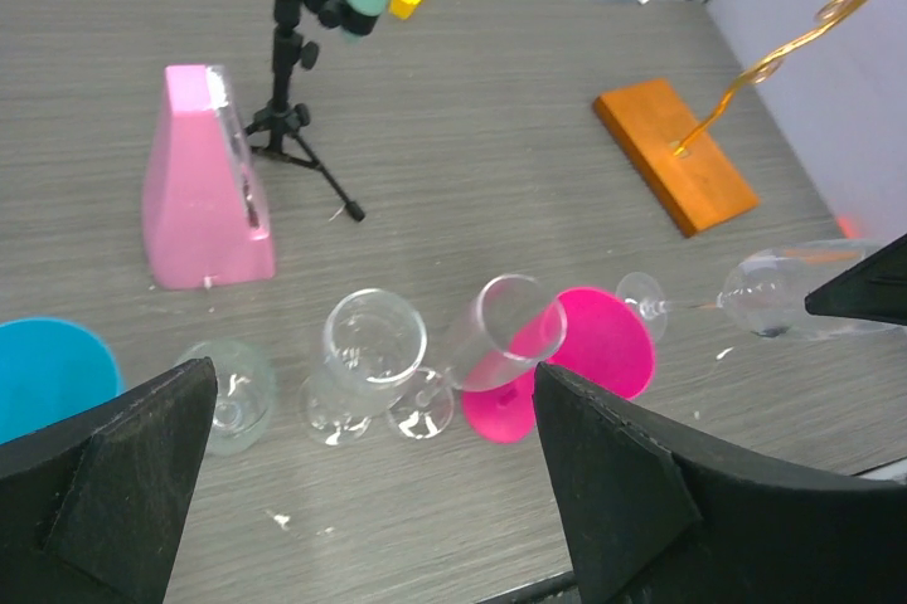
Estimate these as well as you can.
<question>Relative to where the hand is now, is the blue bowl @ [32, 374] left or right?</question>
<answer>left</answer>
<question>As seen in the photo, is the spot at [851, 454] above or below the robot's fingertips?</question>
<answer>below</answer>
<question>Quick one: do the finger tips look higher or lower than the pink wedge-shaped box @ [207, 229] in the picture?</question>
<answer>lower</answer>
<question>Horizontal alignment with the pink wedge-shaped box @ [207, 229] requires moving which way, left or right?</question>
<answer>left</answer>
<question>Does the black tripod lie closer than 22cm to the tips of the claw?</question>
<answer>no</answer>
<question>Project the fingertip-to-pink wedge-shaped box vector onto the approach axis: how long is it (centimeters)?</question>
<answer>23.3</answer>
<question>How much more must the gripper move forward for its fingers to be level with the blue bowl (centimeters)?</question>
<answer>9.8</answer>
